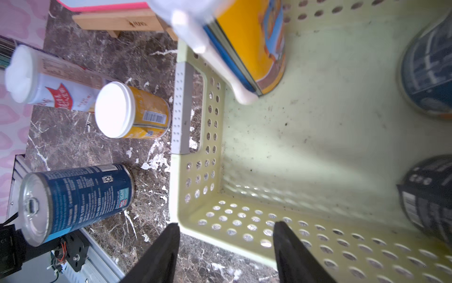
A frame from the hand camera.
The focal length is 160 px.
Along the approach vector, what's the offset from the TCP to the dark can at (x=66, y=198)?
Answer: 8.4 centimeters
Where's the pale green basket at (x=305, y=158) relative to the claw, left or right?
Answer: right
If the hand keeps moving straight where it points, how far until the fingertips are level with the pale green basket?
Answer: 9.0 centimeters
Horizontal alignment with the dark can at (x=66, y=198) requires moving which way, left or right?
Answer: left
